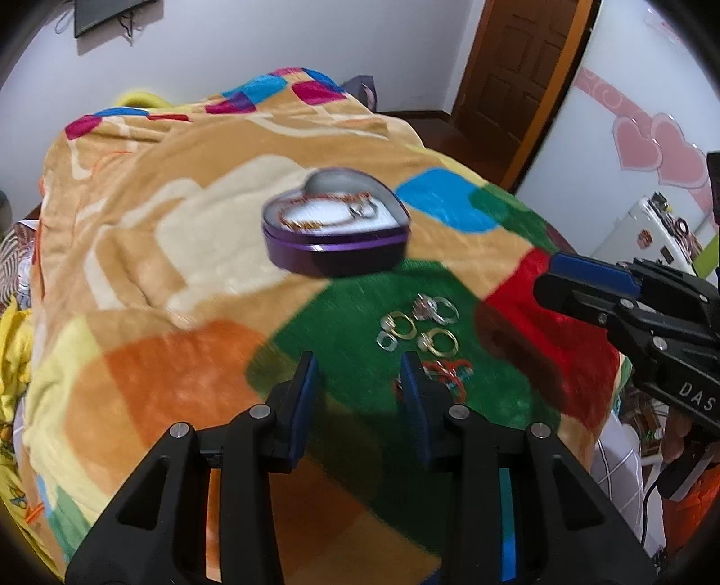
[request] Compute the position of the small red trinket relative to the camera in meters. Axis convention: x right, y down, z forward.
[reply] [0.052, 0.048, 0.148]
